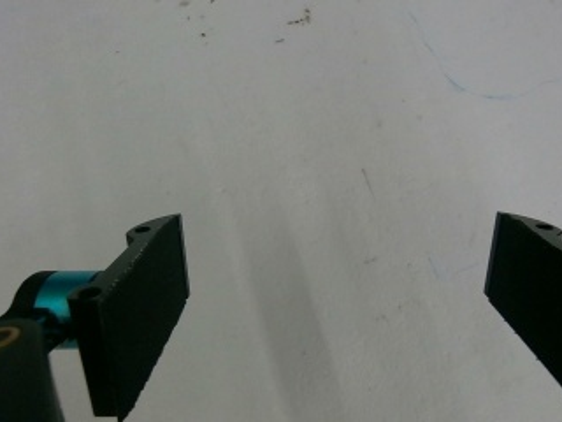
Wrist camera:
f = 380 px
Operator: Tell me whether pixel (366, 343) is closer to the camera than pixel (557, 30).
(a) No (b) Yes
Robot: b
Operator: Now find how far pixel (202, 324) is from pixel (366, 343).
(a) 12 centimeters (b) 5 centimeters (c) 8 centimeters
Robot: c
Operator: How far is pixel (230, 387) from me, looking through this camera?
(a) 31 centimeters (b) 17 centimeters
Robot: b
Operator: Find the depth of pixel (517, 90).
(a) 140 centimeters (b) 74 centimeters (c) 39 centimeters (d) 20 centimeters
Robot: d
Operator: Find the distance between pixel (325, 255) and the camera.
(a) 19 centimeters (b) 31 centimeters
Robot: a
